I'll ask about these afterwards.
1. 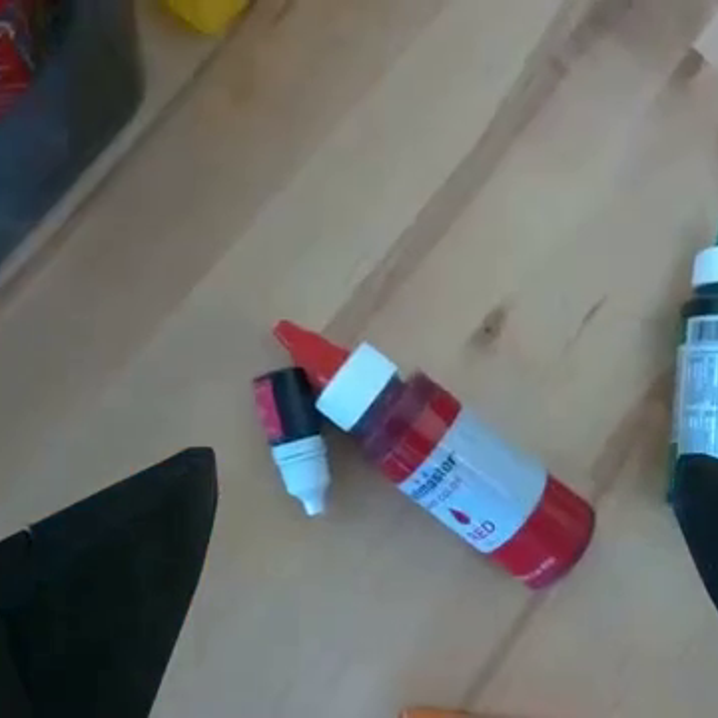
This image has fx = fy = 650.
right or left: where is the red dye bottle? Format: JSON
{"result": "right"}

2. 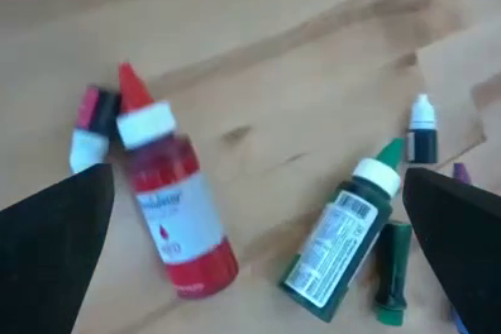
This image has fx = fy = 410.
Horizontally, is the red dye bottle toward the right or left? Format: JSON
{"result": "left"}

